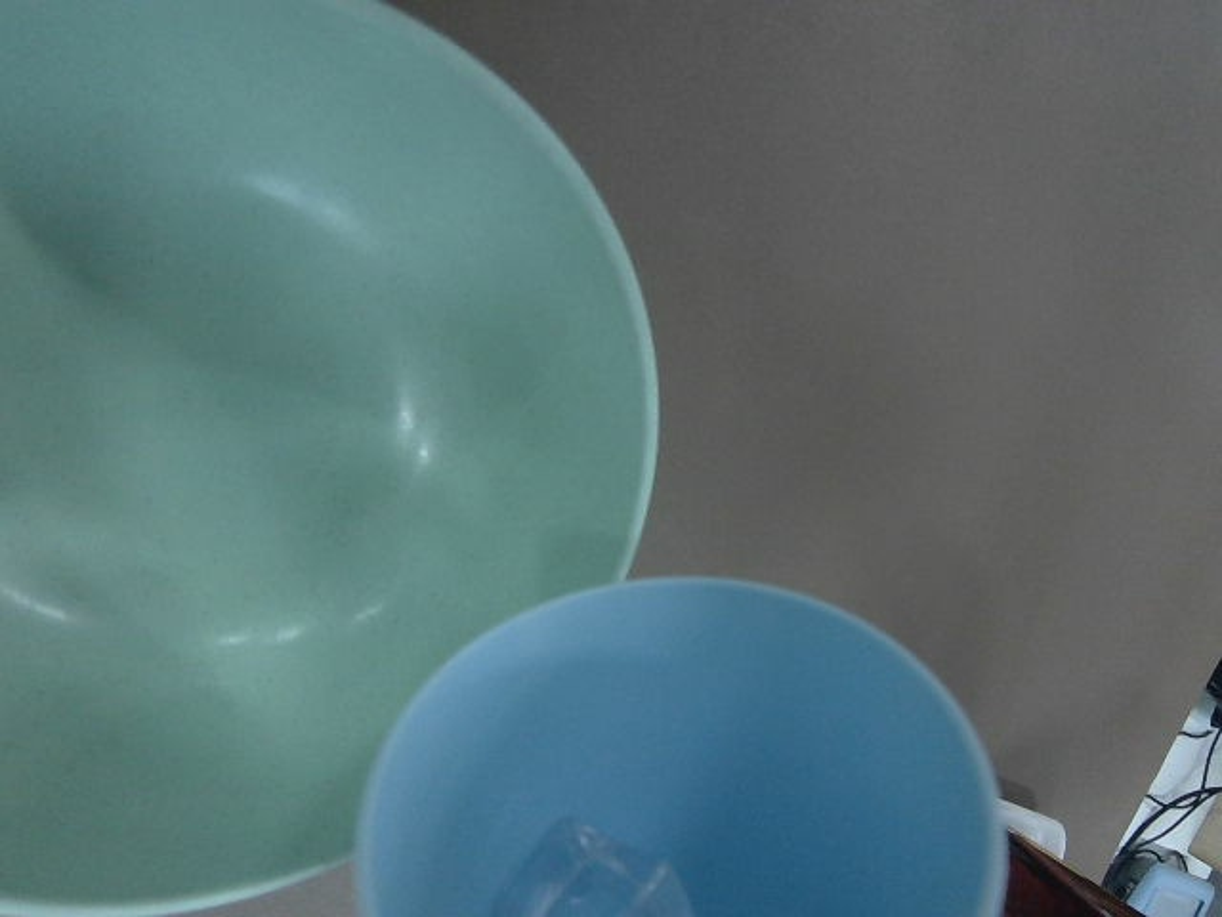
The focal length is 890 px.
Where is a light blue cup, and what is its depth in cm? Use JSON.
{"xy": [732, 726], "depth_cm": 15.2}
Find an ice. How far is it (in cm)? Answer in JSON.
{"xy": [579, 874], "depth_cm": 14.9}
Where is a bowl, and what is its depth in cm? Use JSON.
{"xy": [329, 392], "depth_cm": 17.8}
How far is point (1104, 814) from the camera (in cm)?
47.0
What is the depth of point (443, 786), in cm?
13.3
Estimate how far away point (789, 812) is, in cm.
15.1
